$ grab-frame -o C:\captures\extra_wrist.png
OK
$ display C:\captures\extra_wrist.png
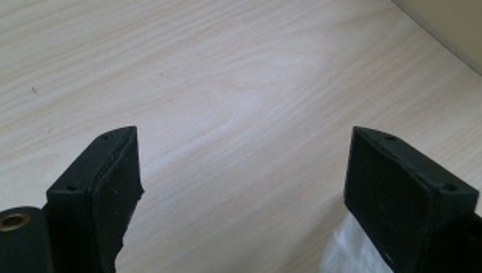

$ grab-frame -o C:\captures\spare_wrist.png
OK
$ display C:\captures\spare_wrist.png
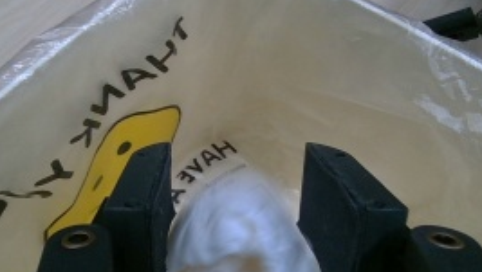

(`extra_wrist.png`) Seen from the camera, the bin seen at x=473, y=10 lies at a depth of 17.7 cm.
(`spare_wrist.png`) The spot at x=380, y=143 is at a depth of 17.4 cm.
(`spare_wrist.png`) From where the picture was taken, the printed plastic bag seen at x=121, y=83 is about 15.3 cm away.
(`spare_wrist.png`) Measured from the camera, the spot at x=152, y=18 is 14.6 cm away.
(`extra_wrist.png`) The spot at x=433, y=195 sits 7.0 cm from the camera.
